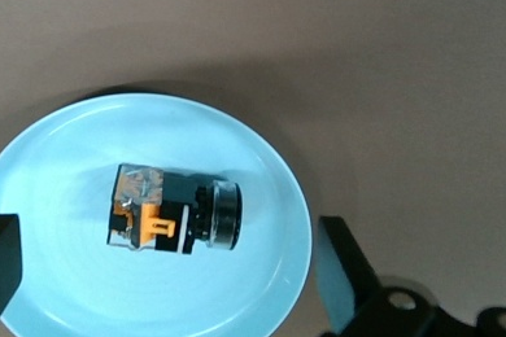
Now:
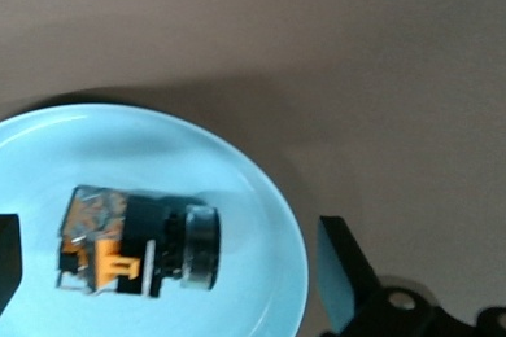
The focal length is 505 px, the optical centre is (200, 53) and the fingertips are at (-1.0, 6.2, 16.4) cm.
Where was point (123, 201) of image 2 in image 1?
[160, 176]
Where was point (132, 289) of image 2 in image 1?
[169, 247]
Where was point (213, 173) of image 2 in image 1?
[235, 154]
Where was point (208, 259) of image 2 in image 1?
[231, 224]
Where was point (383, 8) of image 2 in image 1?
[374, 10]
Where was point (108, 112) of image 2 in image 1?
[147, 100]
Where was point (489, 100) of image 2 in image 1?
[464, 96]
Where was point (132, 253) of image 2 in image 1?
[170, 216]
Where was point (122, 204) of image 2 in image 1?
[160, 178]
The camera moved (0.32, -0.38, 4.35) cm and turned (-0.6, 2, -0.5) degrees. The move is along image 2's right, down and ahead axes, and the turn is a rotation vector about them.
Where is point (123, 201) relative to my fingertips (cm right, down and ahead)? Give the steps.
Same point in image 1: (160, 176)
Lens distortion: small
Without the rotation = (160, 176) rotated by (0.6, -2, 0.5) degrees = (141, 170)
Parallax in y = 170 − 201 = -31 px
Pixels from centre = 170 − 53 = 117 px
Depth = (focal length × move down − pixels from centre × move ahead) ÷ parallax = (505 × (-0.38) − 117 × 4.35) ÷ (-31) = (-191.9 − 508.95) ÷ (-31) = -700.85 ÷ (-31) = 22.6 cm
Right of the camera = (x − centre x) × depth ÷ focal length = (123 − 200) × 22.6 ÷ 505 = -3.4 cm
Down from the camera = (y − centre y) × depth ÷ focal length = (201 − 53) × 22.6 ÷ 505 = 6.6 cm
From the fingertips = (right, down, depth) − fingertips = (-3.4, 6.6, 22.6) − (-1.0, 6.2, 16.4) = (-2.4, 0.4, 6.2) cm
Between the fingers? no
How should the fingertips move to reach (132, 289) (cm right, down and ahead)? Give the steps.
Same point in image 1: (169, 247)
Lens distortion: small
Without the rotation = (169, 247) rotated by (0.6, -2, 0.5) degrees = (150, 241)
Parallax in y = 241 − 289 = -48 px
Pixels from centre = 241 − 53 = 188 px
Depth = (focal length × move down − pixels from centre × move ahead) ÷ parallax = (505 × (-0.38) − 188 × 4.35) ÷ (-48) = (-191.9 − 817.8) ÷ (-48) = -1009.7 ÷ (-48) = 21.0 cm
Right of the camera = (x − centre x) × depth ÷ focal length = (132 − 200) × 21.0 ÷ 505 = -2.8 cm
Down from the camera = (y − centre y) × depth ÷ focal length = (289 − 53) × 21.0 ÷ 505 = 9.8 cm
From the fingertips = (right, down, depth) − fingertips = (-2.8, 9.8, 21.0) − (-1.0, 6.2, 16.4) = (-1.8, 3.6, 4.6) cm
Between the fingers? no
